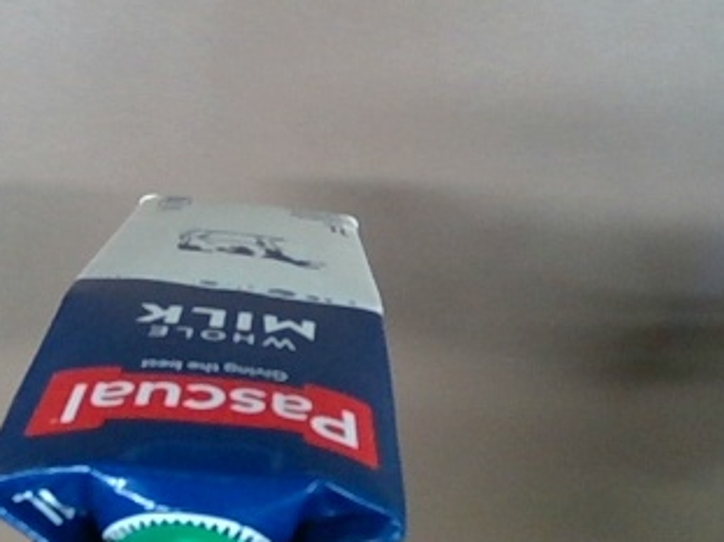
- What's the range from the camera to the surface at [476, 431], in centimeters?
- 52.6 cm.
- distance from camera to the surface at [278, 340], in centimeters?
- 16.6 cm.
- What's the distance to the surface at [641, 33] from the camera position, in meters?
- 0.482 m.
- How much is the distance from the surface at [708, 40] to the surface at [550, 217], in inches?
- 4.8 in.
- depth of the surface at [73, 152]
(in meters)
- 0.459 m.
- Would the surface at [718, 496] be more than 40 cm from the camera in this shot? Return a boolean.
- True
